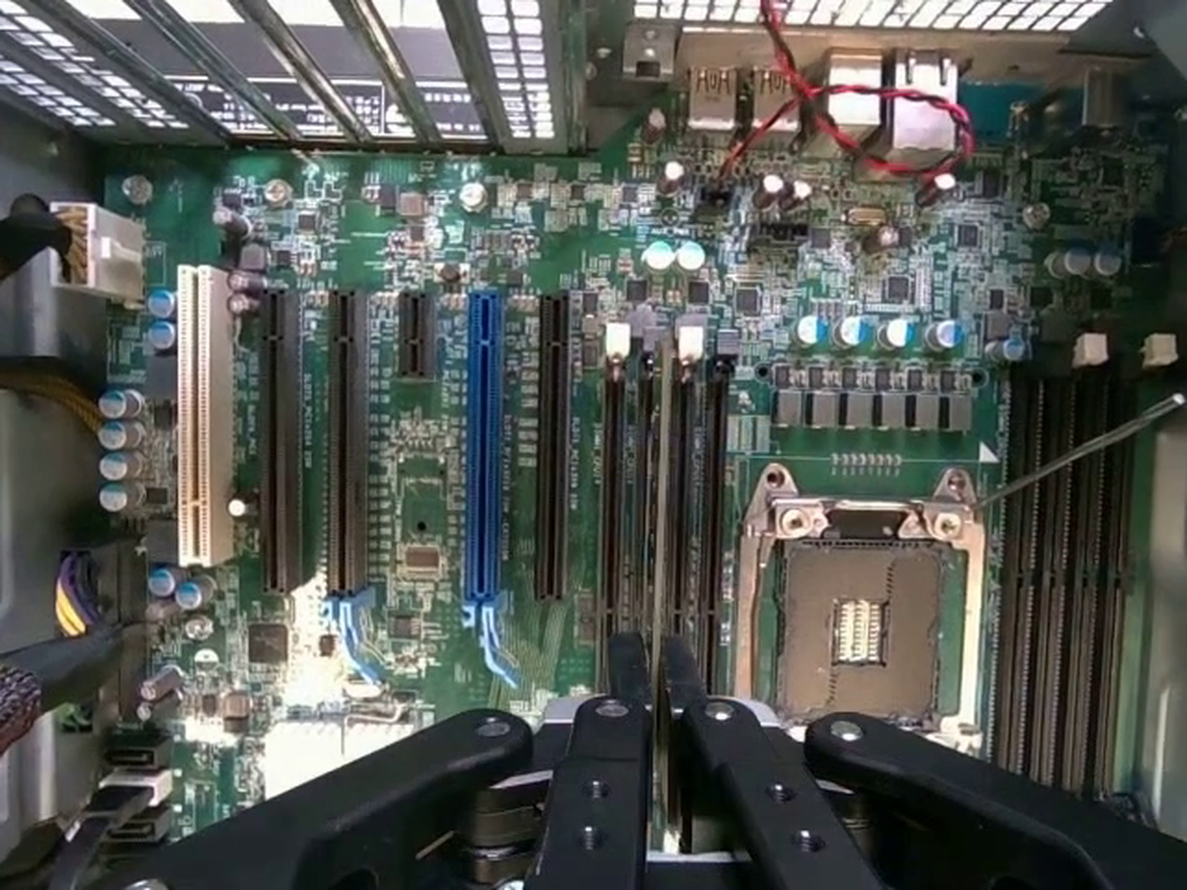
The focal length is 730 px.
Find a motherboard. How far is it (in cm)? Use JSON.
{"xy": [546, 406], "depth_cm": 21.9}
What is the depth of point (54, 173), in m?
0.207
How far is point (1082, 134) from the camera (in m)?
0.206
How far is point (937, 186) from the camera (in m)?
0.210
